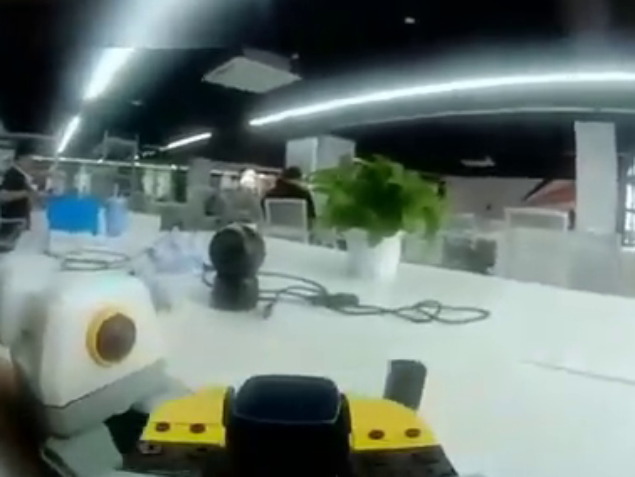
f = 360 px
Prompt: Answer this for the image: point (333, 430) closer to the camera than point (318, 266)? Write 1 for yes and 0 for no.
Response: 1

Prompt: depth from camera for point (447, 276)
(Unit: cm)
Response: 105.2 cm

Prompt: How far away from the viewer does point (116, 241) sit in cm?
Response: 112.9 cm

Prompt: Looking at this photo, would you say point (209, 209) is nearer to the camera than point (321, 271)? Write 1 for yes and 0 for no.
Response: 0

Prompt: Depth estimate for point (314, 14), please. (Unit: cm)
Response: 293.5 cm

